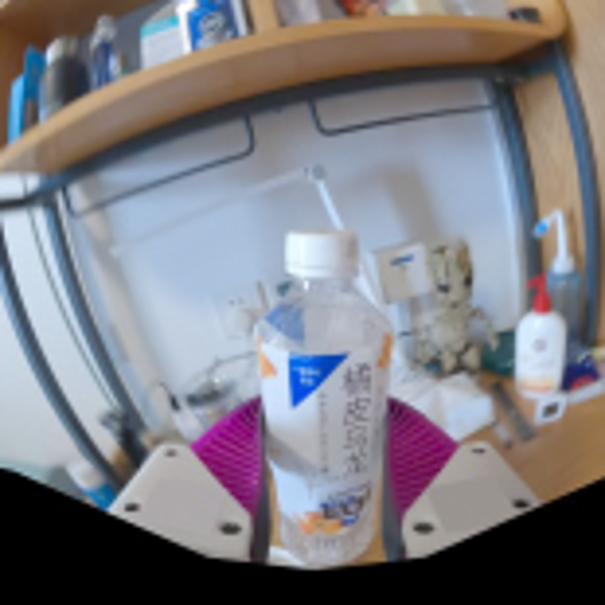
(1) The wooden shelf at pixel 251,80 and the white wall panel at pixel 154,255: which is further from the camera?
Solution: white wall panel
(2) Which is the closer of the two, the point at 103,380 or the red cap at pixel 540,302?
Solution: red cap at pixel 540,302
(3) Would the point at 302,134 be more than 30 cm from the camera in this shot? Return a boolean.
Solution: True
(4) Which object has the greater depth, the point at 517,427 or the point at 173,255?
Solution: point at 173,255
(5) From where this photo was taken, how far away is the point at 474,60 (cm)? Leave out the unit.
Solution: 37.0
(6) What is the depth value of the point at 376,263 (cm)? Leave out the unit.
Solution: 53.6
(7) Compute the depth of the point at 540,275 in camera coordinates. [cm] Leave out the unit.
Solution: 57.0
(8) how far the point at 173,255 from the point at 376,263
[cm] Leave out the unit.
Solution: 33.9
